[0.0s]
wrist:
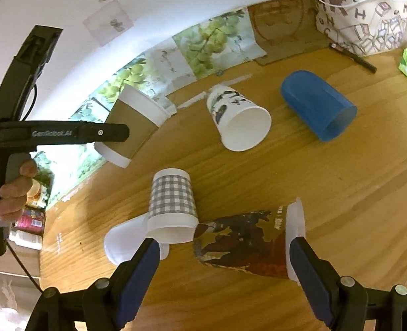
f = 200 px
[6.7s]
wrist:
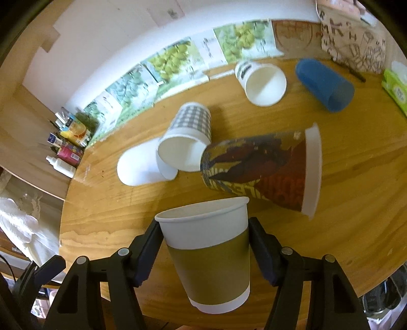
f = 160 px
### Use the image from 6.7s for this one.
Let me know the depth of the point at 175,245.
86 mm

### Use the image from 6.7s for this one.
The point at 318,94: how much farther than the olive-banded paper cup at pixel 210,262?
89 mm

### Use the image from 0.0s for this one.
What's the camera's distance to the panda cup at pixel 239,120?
254 mm

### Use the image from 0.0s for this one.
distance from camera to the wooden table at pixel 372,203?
190 mm

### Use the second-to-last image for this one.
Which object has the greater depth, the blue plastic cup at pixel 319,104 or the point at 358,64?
The point at 358,64

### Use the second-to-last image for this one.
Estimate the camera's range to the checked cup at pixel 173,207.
230 mm

